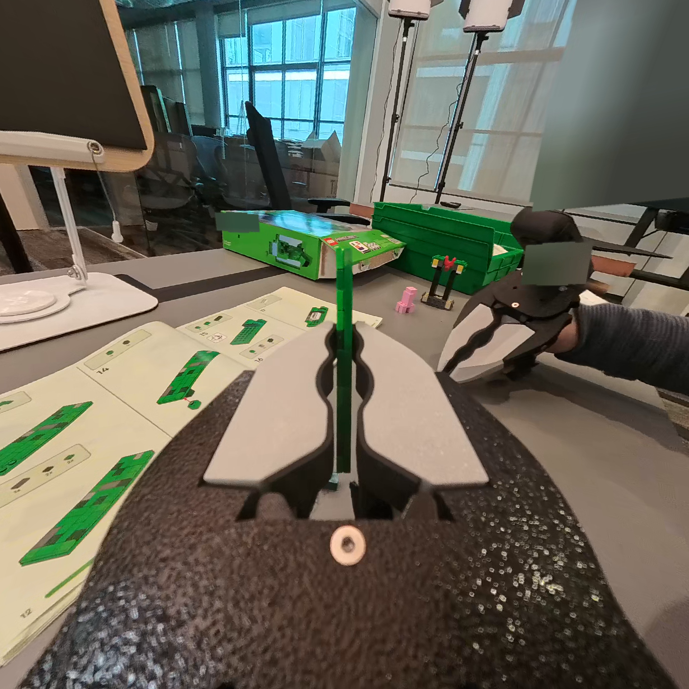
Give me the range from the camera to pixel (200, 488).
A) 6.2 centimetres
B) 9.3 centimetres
A
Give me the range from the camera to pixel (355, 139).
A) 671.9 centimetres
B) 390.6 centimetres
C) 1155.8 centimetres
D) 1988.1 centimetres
B
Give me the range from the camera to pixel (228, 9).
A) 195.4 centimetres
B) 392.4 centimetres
B
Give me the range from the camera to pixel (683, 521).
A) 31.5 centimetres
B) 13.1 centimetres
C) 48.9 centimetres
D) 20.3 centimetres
D
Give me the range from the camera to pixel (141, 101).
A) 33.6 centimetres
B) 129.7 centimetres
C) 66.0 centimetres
A
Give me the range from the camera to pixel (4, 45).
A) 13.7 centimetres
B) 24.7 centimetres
B
